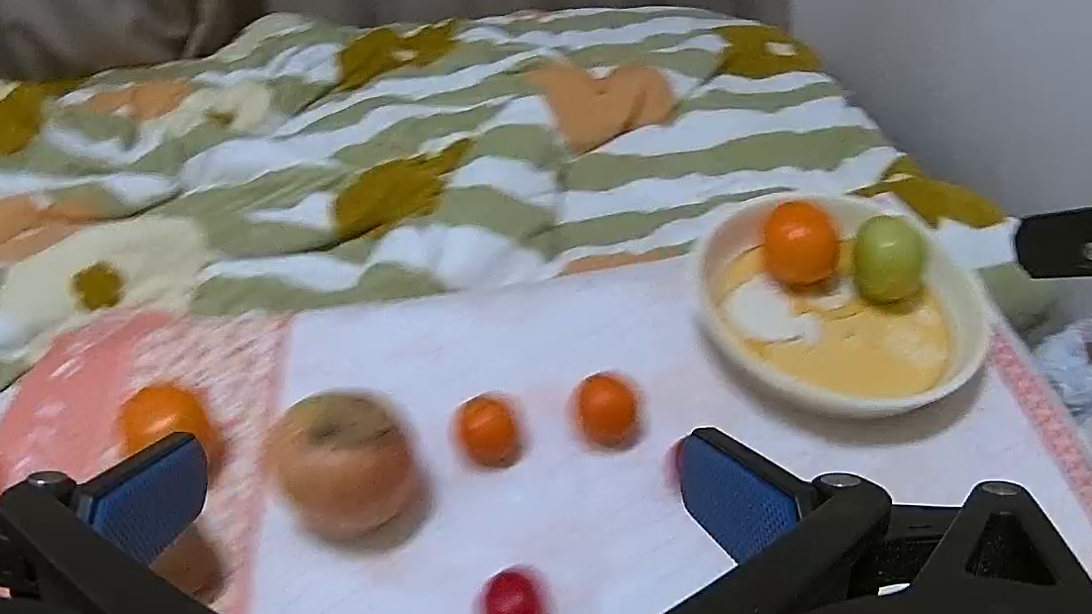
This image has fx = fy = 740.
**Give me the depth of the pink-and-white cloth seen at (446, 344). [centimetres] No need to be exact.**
The camera is 46 centimetres from the pink-and-white cloth seen at (446, 344).

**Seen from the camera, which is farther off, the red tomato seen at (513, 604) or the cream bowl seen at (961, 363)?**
The cream bowl is the more distant one.

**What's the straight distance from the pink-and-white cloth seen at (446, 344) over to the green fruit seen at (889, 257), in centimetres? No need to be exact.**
Roughly 29 centimetres.

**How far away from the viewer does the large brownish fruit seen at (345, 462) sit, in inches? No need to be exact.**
The camera is 13 inches from the large brownish fruit seen at (345, 462).

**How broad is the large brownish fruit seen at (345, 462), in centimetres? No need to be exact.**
I'd put it at 7 centimetres.

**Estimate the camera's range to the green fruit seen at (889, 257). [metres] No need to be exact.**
Somewhere near 0.40 metres.

